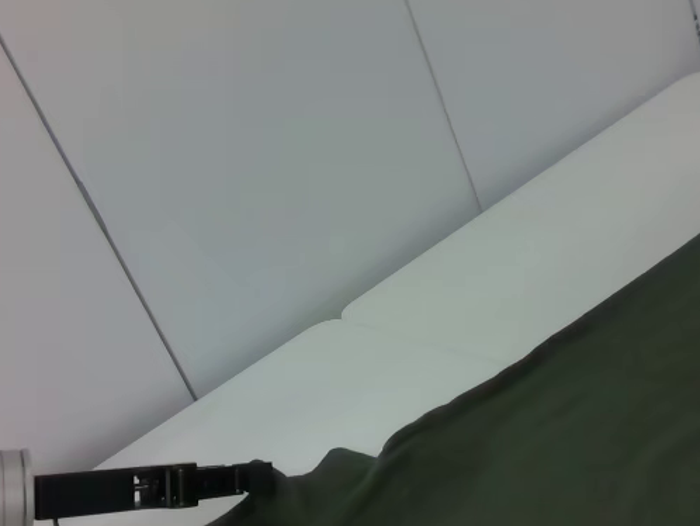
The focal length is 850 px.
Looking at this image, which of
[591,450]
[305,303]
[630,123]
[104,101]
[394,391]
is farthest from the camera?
[630,123]

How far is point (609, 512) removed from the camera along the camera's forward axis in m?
0.442

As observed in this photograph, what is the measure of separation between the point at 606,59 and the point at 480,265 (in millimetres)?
376

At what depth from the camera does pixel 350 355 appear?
2.491 feet

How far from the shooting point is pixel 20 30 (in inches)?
27.83

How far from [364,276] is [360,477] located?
367mm

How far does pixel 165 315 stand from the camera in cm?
80.2

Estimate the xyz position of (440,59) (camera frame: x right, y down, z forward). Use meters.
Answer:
(0.097, -0.217, 0.920)

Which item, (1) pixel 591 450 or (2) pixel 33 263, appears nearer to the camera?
(1) pixel 591 450

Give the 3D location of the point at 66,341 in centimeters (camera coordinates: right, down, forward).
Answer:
(-25.2, 7.0, 75.8)

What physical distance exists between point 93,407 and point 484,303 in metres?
0.367

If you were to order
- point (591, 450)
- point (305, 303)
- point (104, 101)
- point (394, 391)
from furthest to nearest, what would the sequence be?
point (305, 303), point (104, 101), point (394, 391), point (591, 450)

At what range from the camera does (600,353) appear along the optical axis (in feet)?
1.896

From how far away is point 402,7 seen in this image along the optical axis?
0.886m

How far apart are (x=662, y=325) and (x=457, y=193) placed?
0.403 m

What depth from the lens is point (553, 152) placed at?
40.24 inches

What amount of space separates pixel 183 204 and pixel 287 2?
0.218 metres

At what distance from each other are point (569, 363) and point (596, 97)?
0.547m

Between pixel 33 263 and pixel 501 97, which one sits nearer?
pixel 33 263

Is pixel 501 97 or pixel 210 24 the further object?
pixel 501 97

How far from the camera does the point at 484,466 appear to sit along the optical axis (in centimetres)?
50.9

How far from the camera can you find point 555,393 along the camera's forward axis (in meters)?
0.554

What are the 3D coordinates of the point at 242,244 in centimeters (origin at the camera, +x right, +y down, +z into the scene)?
(-10.5, -1.9, 83.1)
